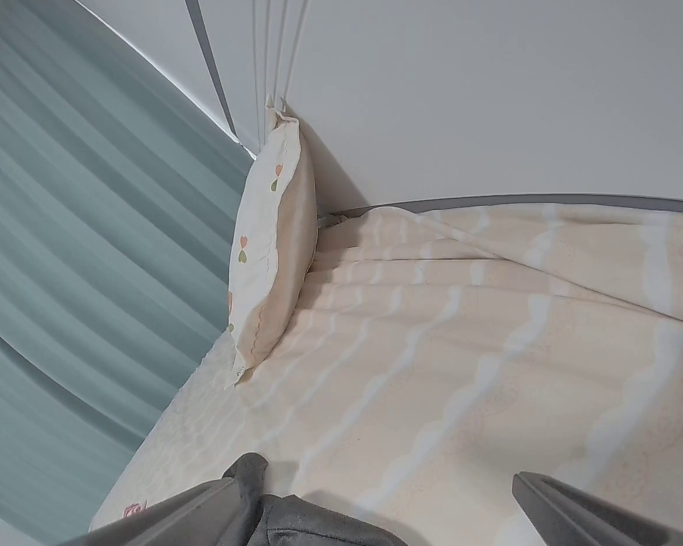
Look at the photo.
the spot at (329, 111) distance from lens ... 34.6 centimeters
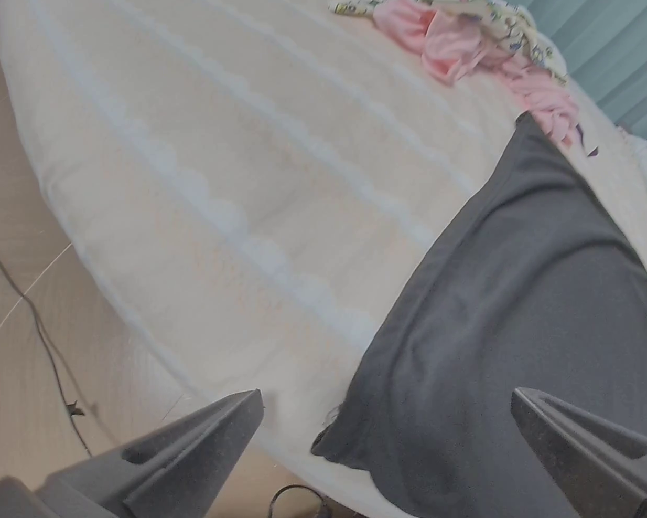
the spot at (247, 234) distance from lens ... 14.0 centimeters
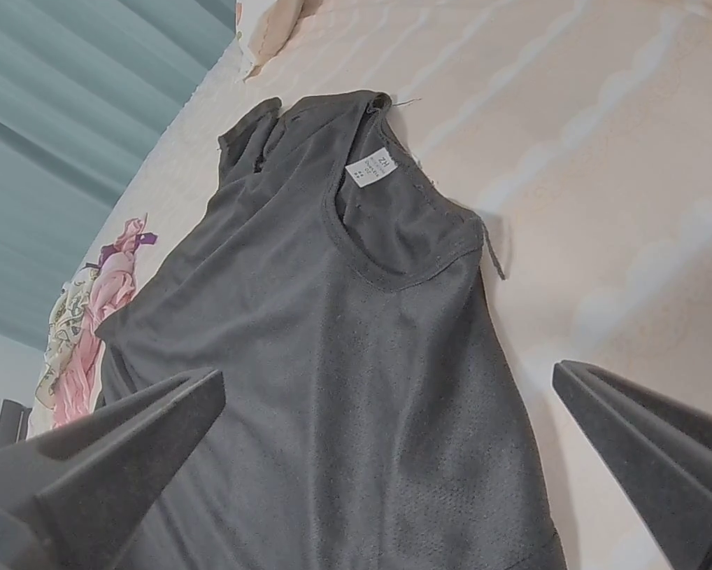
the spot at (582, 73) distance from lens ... 15.7 centimeters
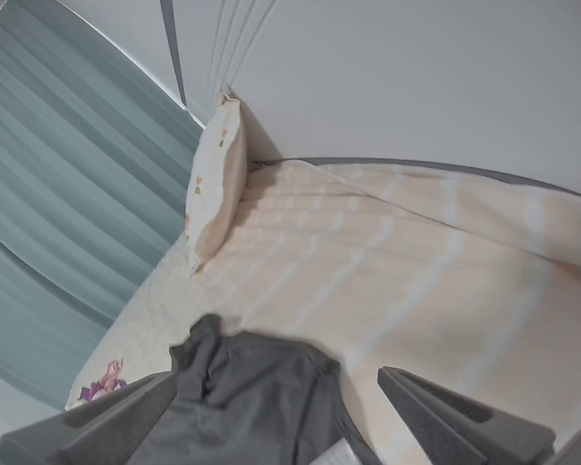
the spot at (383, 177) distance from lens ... 27.1 centimeters
